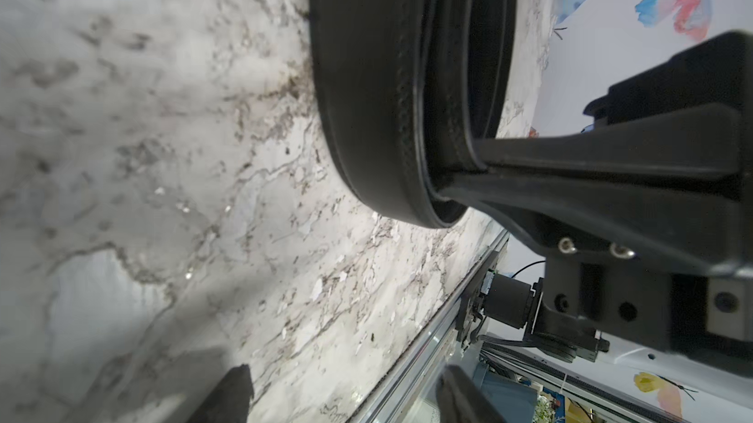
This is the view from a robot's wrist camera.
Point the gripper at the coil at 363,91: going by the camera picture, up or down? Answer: Up.
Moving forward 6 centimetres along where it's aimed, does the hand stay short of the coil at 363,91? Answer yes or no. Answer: No.
